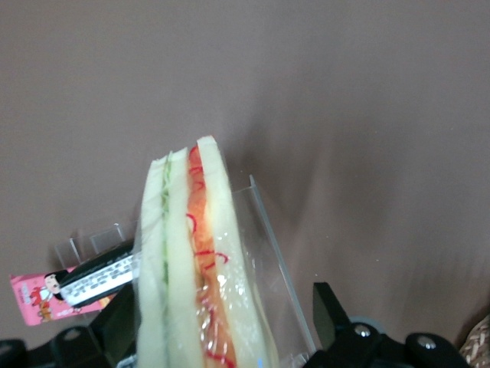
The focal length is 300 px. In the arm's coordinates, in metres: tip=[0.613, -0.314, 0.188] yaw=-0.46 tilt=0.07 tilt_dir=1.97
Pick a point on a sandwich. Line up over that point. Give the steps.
Sandwich: at (200, 276)
Where the gripper would land: (229, 285)
Error right in the picture ~ -0.010 m
Error up in the picture ~ 0.014 m
Picture right, in the arm's axes = (cos(yaw), sin(yaw)) = (cos(-0.46), sin(-0.46)) = (0.896, -0.444)
Picture up, in the arm's axes = (-sin(yaw), cos(yaw)) = (0.444, 0.896)
Move = error right * picture right + error up * picture up = -0.010 * (0.896, -0.444) + 0.014 * (0.444, 0.896) = (-0.003, 0.017) m
Target = tip + move = (0.613, -0.314) + (-0.003, 0.017) = (0.610, -0.297) m
Distance to move = sqrt((-0.003)**2 + 0.017**2) = 0.017 m
Lined up before moving (within 0.02 m)? 0.017 < 0.02, so yes
